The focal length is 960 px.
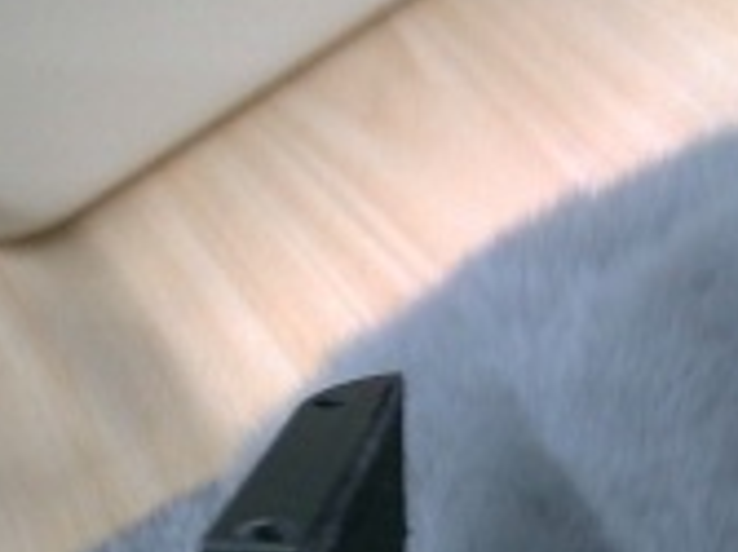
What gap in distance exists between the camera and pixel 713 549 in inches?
4.48

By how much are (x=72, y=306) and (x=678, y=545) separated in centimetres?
17.2

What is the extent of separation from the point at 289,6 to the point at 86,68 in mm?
48

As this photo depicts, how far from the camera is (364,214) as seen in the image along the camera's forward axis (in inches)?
9.17

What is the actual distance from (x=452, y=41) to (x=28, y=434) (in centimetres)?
13.9

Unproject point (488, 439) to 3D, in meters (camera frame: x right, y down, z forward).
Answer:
(0.018, 0.025, 0.146)

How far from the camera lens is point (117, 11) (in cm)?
22.0

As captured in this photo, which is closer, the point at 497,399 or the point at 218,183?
the point at 497,399

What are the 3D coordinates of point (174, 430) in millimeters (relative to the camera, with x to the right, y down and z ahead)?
(-42, 34, 220)

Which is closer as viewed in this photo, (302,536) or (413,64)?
(302,536)

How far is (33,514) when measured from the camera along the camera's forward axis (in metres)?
0.221

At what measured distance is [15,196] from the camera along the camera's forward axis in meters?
0.246

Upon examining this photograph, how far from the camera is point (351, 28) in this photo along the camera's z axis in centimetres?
25.9

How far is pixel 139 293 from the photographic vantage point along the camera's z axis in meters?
0.243

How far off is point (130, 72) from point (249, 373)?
73 mm

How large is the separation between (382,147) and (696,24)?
0.269 ft

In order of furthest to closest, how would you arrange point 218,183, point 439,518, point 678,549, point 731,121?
point 218,183
point 731,121
point 439,518
point 678,549

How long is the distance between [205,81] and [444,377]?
118 mm

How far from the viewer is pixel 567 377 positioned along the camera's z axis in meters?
0.145

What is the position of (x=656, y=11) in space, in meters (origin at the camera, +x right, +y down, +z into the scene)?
(0.071, -0.066, 0.236)

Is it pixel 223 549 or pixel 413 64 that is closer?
pixel 223 549

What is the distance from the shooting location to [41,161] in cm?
24.2

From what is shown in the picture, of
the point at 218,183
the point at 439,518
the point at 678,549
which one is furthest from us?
the point at 218,183
